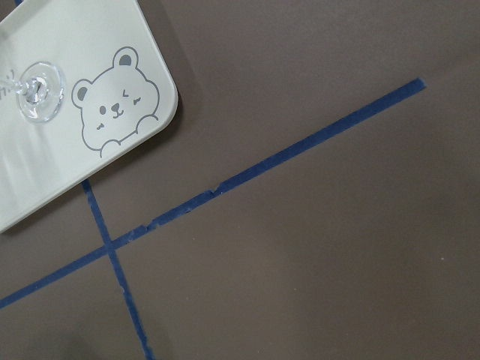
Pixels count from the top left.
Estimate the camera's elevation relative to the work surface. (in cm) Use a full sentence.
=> The camera is 29.4 cm above the work surface.
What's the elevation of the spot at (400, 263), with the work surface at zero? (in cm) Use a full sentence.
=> Relative to the work surface, the height of the spot at (400, 263) is 0.0 cm.
